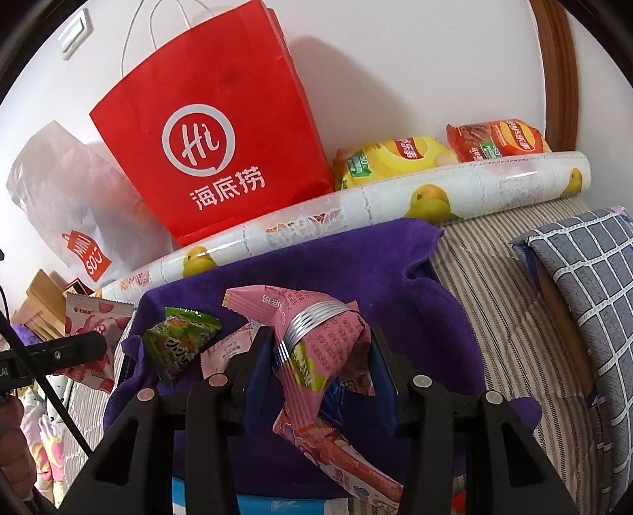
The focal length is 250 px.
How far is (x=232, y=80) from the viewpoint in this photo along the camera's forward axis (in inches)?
6.98

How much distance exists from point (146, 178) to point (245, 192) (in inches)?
5.11

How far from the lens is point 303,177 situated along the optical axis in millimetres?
259

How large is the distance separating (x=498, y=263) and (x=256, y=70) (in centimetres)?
29.0

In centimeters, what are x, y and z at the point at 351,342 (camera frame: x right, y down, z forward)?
(1.4, 3.4, 9.7)

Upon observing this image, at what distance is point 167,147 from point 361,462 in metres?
0.31

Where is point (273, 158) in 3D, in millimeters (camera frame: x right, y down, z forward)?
(-44, -102, 239)

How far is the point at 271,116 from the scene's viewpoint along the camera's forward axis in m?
0.21

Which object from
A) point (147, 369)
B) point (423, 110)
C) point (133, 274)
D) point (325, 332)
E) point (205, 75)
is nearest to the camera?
point (325, 332)

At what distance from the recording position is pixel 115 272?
0.29 metres

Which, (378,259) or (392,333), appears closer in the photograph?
(392,333)

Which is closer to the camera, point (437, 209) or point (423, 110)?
point (437, 209)

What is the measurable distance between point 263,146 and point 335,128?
0.518 feet

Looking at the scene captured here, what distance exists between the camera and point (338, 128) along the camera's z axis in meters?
0.34

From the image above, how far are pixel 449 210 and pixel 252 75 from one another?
8.91 inches

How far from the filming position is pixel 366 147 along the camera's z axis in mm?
302

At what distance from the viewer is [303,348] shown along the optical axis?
0.295 ft

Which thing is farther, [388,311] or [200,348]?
[200,348]

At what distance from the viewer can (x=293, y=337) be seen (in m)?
0.10

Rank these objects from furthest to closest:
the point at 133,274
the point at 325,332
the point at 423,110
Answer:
1. the point at 423,110
2. the point at 133,274
3. the point at 325,332

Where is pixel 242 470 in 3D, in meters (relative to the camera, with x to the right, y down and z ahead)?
(-0.057, 0.158, 0.130)

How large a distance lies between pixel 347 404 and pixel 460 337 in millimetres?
87

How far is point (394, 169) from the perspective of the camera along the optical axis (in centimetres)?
27.5
